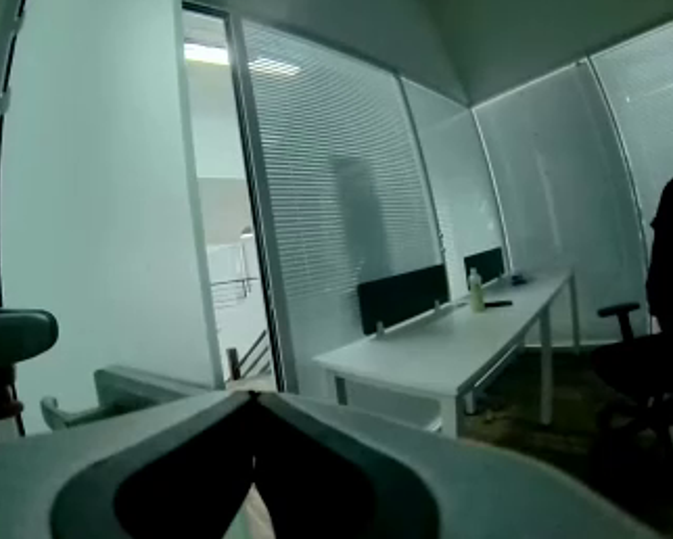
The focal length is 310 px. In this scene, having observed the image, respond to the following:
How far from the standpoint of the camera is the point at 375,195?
64.98 inches

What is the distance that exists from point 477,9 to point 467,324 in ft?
9.789

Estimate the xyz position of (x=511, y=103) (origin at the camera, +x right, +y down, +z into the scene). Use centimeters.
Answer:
(167.4, -144.7, 262.0)

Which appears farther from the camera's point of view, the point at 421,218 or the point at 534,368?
the point at 534,368

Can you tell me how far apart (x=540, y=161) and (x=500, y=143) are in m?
0.409

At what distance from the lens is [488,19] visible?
7.962 feet

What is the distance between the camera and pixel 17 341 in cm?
11.1

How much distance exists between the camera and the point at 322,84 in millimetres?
1476

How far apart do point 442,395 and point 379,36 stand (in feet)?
7.274

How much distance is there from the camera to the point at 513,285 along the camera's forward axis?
218.0cm

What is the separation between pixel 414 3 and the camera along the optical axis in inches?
99.29

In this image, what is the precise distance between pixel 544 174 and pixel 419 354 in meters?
2.361

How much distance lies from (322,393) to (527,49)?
315.6 centimetres

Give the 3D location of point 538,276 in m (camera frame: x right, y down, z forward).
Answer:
(1.483, 0.080, 2.254)

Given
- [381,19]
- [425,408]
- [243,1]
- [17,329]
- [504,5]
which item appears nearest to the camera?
[17,329]

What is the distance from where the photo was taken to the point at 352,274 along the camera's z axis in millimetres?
1474

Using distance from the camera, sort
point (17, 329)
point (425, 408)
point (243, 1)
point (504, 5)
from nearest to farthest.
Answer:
point (17, 329) < point (243, 1) < point (425, 408) < point (504, 5)

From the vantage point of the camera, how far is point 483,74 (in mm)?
2637

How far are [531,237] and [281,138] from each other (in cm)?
251.4

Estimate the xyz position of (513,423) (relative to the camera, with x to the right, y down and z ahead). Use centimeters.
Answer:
(107.0, 91.0, 178.7)

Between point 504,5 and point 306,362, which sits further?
point 504,5

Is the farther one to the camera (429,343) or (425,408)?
(425,408)

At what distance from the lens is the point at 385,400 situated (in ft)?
4.922
